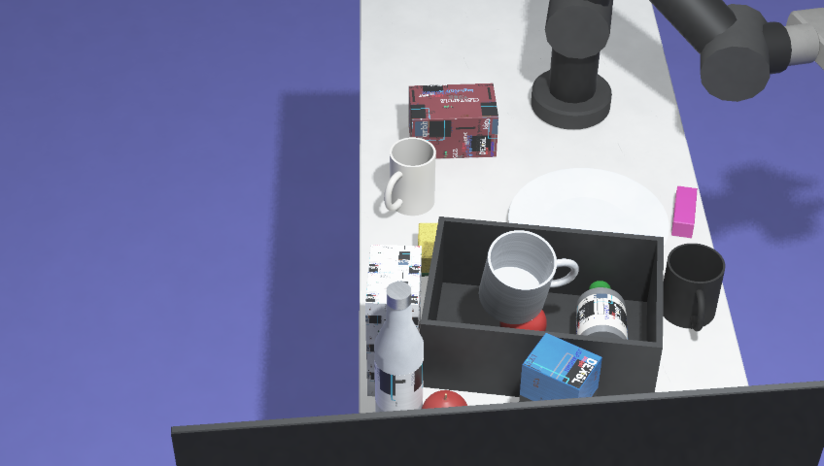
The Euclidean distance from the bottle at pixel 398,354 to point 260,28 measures 6.9 feet.
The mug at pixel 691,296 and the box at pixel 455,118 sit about 1.5 feet from each other.
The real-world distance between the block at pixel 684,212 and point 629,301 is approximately 0.6 feet.
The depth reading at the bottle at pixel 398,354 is 5.7 feet.
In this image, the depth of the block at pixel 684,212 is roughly 6.9 feet.
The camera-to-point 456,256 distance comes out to 6.5 feet.
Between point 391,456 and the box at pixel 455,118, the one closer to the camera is point 391,456.
